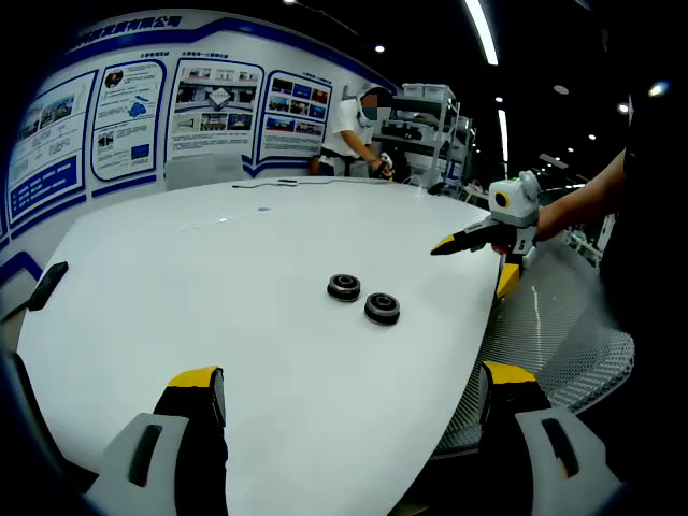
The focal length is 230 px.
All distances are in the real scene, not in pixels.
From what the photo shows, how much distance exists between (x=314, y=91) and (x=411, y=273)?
282.7 centimetres

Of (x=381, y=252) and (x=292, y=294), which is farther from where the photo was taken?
(x=381, y=252)

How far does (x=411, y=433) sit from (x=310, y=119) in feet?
9.813

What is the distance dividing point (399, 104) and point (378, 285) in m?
2.974

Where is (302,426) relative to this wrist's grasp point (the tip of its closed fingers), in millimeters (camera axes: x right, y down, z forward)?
(-39, 66, 25)

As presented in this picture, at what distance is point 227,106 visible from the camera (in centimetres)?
157.6

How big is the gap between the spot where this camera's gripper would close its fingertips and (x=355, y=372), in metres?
0.093

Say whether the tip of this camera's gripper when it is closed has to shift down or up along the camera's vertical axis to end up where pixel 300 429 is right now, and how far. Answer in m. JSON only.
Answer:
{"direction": "down", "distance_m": 0.068}

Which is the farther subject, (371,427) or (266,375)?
(266,375)

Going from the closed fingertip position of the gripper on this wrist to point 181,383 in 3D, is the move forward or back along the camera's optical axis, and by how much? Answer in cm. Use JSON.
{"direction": "back", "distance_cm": 4.7}

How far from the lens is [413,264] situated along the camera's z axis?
423 mm

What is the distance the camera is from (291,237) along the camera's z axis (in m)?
0.460

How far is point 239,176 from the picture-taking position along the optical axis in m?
1.064

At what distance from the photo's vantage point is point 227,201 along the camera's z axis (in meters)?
0.656

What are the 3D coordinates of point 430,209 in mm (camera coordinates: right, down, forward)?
(383, -257, 996)

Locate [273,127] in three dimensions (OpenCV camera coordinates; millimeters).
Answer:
(-826, -1506, 2090)

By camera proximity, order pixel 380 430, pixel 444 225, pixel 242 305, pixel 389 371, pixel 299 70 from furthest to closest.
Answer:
pixel 299 70 > pixel 444 225 > pixel 242 305 > pixel 389 371 > pixel 380 430

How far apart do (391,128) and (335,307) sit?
2.769 m

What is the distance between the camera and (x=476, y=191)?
4284 millimetres

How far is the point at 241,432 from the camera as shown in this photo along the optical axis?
0.123 meters

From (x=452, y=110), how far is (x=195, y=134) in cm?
280.6

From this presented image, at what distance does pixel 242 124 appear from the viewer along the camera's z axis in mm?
1803

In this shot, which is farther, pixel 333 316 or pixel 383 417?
pixel 333 316

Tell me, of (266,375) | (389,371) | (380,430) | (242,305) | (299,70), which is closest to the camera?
(380,430)

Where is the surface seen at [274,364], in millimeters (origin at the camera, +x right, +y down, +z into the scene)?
(-69, 94, 190)

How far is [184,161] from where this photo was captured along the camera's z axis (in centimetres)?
78.2

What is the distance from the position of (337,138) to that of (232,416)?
1.809m
